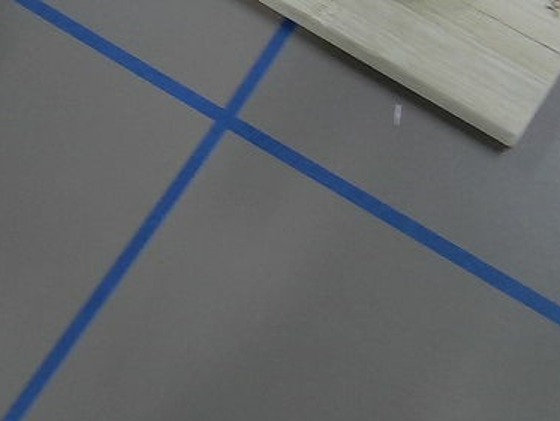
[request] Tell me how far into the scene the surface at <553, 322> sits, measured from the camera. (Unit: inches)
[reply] 15.6 in
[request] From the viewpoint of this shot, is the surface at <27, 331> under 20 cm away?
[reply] nope
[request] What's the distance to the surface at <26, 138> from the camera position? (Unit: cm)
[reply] 46.4 cm
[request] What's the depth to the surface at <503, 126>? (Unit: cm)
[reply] 41.6 cm
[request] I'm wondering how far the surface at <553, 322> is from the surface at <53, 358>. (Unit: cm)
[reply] 29.6 cm
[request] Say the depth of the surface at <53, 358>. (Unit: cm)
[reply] 42.4 cm
